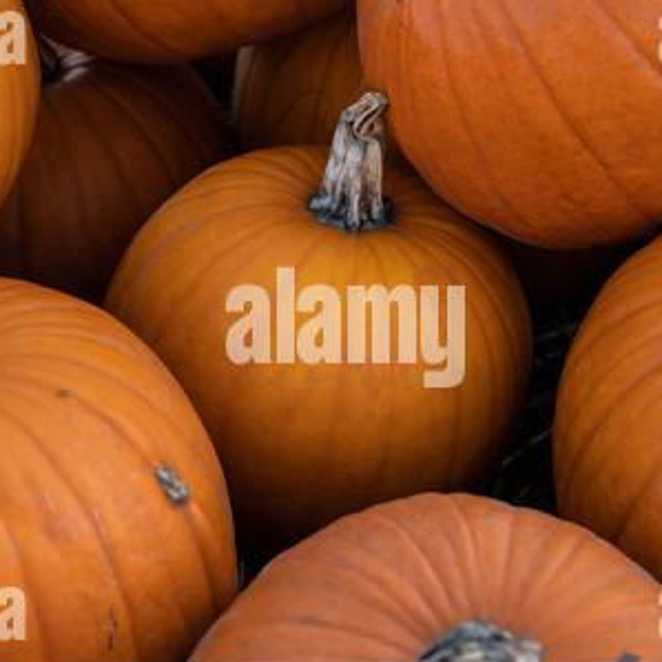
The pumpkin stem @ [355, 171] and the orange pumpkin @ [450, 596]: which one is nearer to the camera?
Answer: It's the orange pumpkin.
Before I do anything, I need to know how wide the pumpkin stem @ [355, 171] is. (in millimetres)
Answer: Close to 33 mm.
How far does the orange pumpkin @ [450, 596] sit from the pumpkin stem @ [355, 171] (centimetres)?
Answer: Around 34.5 cm.
